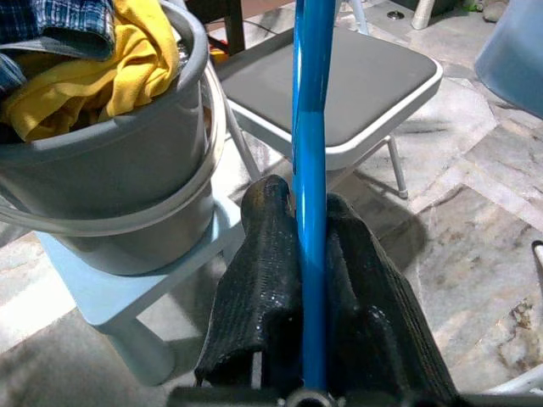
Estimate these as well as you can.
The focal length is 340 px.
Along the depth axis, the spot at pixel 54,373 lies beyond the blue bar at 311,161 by 0.66 meters.
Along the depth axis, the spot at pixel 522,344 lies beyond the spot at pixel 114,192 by 0.38 meters.
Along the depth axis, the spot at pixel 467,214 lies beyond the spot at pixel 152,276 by 0.40 meters.
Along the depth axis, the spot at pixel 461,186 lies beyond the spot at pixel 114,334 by 0.45 meters.
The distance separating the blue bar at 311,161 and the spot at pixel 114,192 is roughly 0.34 meters.
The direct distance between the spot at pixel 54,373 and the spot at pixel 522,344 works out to 1.00 meters.
